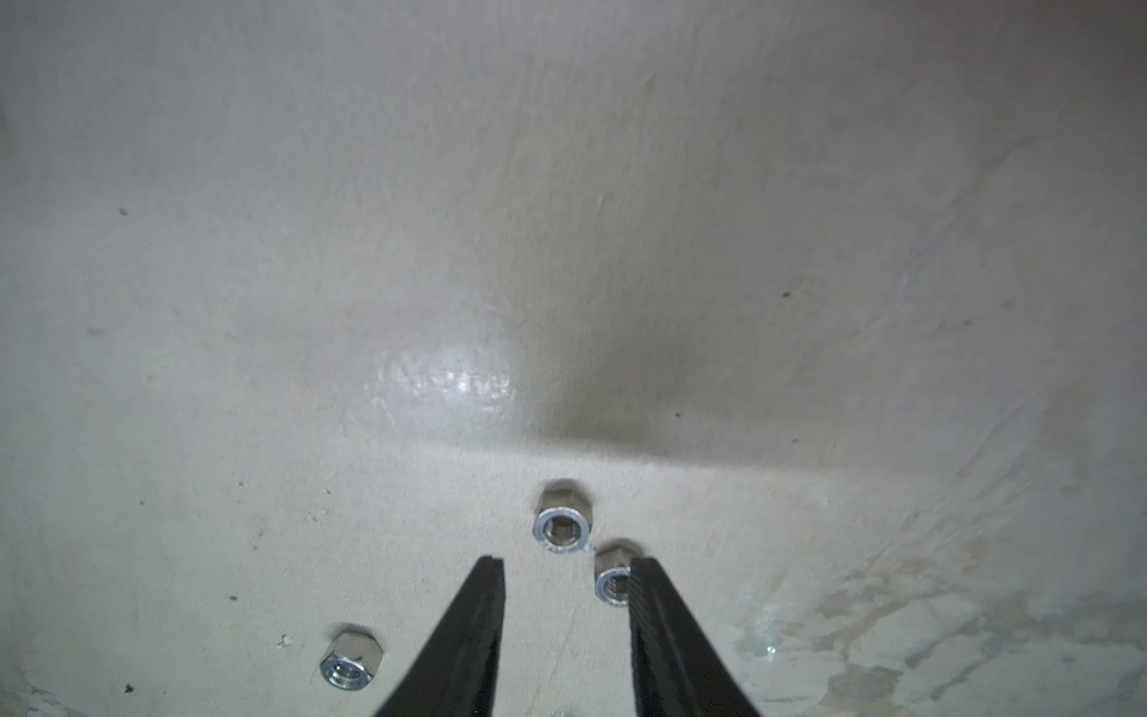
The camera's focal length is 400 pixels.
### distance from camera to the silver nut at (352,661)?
15.4 cm

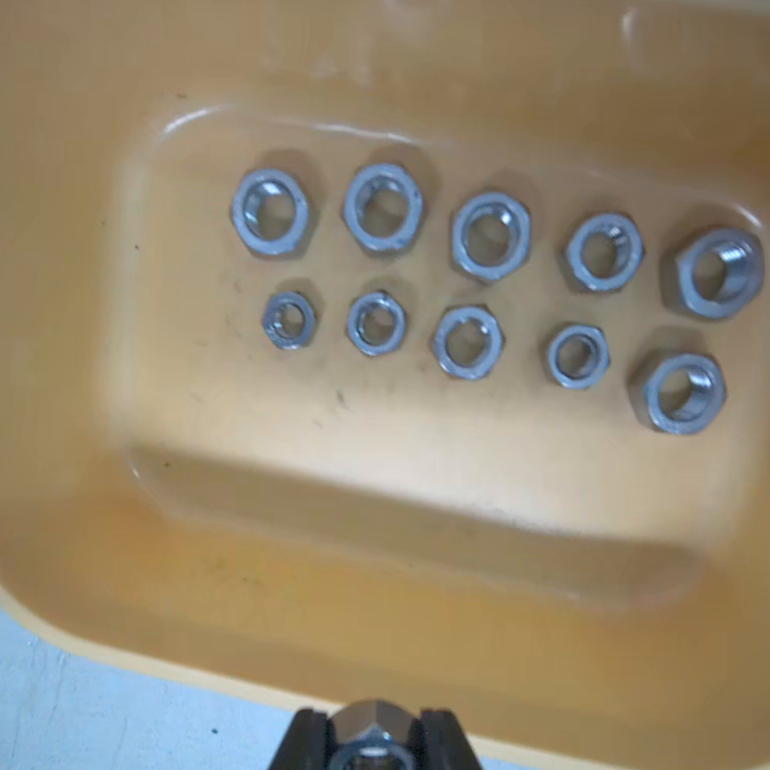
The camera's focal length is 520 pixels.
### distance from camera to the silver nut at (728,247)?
15.8 cm

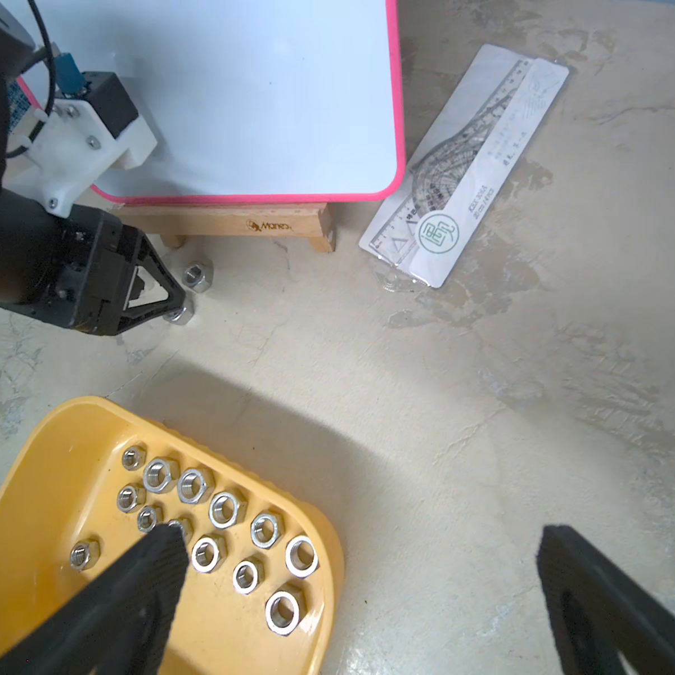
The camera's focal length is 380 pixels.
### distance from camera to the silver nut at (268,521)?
28.2 cm

